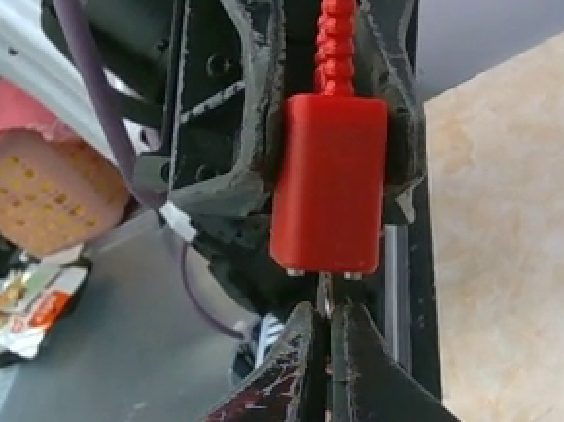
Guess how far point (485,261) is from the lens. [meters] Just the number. 0.527
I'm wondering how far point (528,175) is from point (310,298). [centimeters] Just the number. 19.6
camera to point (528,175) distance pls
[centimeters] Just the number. 55.7
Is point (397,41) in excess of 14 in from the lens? no
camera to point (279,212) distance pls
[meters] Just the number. 0.139
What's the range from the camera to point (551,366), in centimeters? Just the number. 43.5
